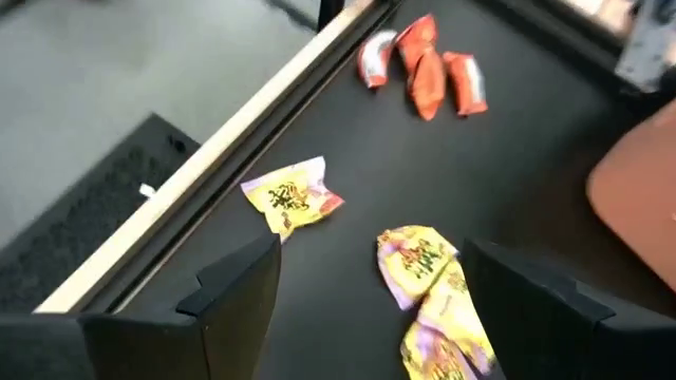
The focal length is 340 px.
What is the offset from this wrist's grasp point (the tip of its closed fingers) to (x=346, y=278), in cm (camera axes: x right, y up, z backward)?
(-0.5, -5.7, -19.8)

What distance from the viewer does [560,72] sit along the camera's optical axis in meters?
0.445

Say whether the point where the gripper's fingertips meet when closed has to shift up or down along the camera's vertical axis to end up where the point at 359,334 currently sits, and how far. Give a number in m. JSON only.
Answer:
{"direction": "down", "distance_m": 0.102}

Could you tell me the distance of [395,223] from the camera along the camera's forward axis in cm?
33.3

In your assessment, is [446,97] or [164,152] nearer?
[446,97]

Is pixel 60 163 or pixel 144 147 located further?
pixel 60 163

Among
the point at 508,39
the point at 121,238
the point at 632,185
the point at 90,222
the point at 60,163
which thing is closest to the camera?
the point at 121,238

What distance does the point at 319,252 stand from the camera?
31.1cm

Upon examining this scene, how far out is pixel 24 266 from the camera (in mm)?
494

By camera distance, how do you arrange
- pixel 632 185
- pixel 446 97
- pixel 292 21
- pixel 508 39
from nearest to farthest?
pixel 632 185, pixel 446 97, pixel 508 39, pixel 292 21

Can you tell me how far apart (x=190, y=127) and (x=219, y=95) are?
0.163 m

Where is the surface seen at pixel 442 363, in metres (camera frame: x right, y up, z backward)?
(0.080, -0.136, -0.272)

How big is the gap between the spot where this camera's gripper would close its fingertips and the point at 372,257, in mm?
213

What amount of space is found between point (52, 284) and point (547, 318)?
63.5cm

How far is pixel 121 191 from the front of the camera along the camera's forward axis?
55.2cm

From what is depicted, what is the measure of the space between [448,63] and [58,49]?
4.760 ft

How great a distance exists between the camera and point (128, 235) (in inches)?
10.83

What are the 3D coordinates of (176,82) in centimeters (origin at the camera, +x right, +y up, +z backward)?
(-60.5, 40.7, -125.1)

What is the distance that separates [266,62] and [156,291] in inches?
48.54

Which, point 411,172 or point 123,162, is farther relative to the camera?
point 123,162

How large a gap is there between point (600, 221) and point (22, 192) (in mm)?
1429

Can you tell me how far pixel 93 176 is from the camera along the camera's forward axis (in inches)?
21.83

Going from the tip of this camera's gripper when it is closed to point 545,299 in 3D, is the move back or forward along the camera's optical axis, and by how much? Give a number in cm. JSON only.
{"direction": "back", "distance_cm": 4.0}

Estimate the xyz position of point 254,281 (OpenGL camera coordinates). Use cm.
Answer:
(-2.1, -2.1, -8.1)

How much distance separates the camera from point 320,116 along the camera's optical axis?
35.9 cm

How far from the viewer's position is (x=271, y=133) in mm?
332

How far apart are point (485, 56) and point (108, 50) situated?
1.371m
